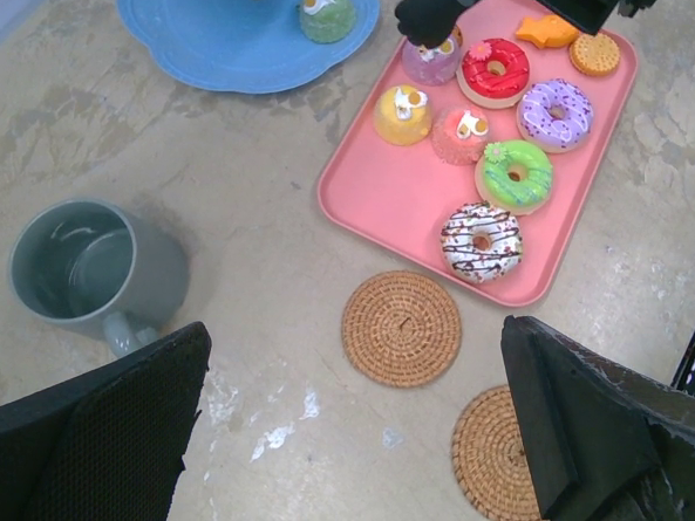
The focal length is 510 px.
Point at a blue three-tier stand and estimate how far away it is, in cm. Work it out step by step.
Position in the image: (225, 53)
Edges: (125, 26), (374, 26)
Span in pixels = 374 - 125 = 249 px
Physical span: about 23.8 cm
Depth = focal length * physical span / span in pixels = 510 * 23.8 / 249 = 48.7 cm
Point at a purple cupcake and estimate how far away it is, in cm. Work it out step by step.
Position in the image: (431, 62)
Edges: (404, 68), (459, 56)
Span in pixels = sqrt((459 - 404)^2 + (68 - 56)^2) = 56 px
Physical span: about 5.2 cm
Depth = focal length * physical span / span in pixels = 510 * 5.2 / 56 = 47.4 cm
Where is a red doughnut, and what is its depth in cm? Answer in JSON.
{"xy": [495, 70], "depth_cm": 47.3}
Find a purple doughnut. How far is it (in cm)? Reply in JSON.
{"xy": [554, 114], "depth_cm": 45.9}
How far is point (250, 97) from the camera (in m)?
0.484
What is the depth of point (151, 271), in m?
0.373
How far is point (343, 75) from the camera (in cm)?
49.4
